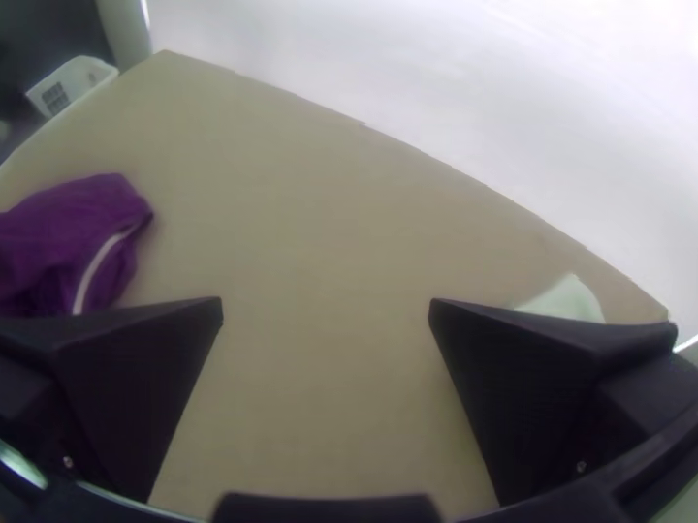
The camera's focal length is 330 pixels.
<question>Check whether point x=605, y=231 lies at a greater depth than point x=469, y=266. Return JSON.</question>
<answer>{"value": true}</answer>
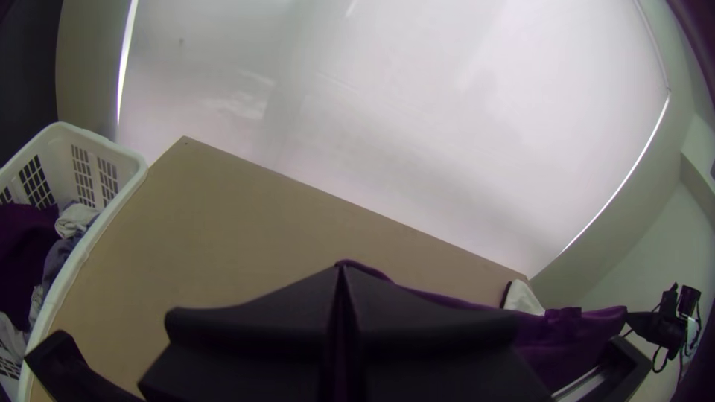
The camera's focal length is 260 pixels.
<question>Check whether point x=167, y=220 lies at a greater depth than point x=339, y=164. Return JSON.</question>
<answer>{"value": false}</answer>
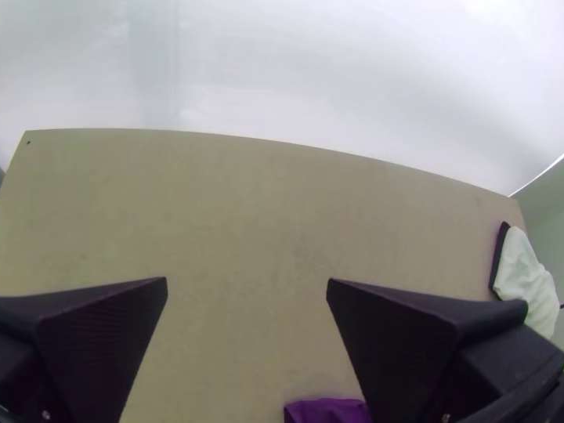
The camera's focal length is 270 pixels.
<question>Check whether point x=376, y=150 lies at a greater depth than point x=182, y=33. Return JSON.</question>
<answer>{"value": true}</answer>
